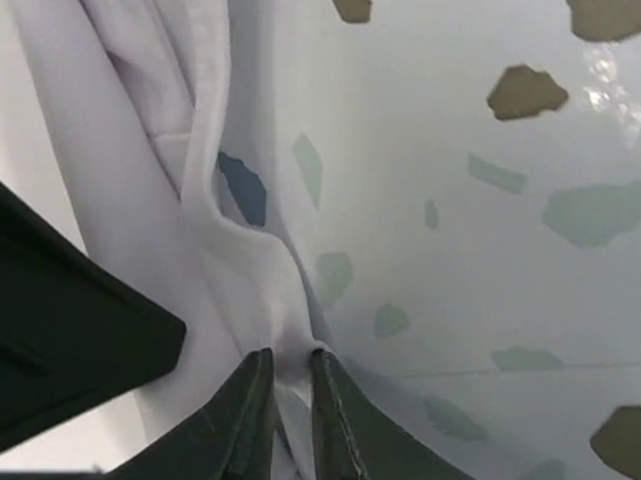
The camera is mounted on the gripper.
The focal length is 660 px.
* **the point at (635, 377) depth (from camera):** 10.5 centimetres
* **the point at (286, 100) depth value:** 13.7 centimetres
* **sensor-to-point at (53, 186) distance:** 16.3 centimetres
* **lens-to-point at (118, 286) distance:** 13.3 centimetres
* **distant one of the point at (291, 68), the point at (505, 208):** the point at (291, 68)
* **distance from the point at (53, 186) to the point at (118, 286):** 4.6 centimetres
